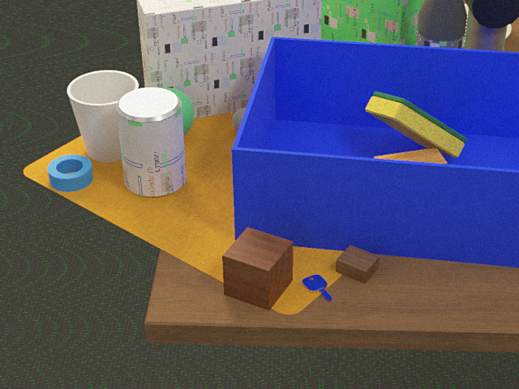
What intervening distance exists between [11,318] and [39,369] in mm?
188

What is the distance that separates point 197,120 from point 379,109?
26.6 centimetres

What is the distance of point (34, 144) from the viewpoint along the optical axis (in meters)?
2.865

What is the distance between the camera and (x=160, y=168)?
1.120 metres

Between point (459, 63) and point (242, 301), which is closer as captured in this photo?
point (242, 301)

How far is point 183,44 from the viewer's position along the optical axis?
4.019 feet

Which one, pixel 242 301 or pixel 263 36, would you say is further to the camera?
pixel 263 36

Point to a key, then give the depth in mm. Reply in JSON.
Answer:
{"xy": [316, 286], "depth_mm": 1009}

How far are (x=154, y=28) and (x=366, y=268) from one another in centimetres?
41.6

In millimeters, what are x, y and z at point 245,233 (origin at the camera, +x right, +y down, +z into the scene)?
(-15, 40, 1003)

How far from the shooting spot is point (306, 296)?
1.002 meters

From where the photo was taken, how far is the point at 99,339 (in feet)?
7.210

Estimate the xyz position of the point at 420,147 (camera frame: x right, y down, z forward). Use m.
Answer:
(0.201, -0.059, 1.221)

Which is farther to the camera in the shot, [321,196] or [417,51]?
[417,51]

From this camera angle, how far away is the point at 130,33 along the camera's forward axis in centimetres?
344.8

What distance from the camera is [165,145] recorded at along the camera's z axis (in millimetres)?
1106

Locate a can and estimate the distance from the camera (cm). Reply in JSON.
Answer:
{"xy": [152, 142], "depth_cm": 109.7}

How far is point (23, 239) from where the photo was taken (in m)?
2.500

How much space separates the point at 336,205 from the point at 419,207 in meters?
0.086
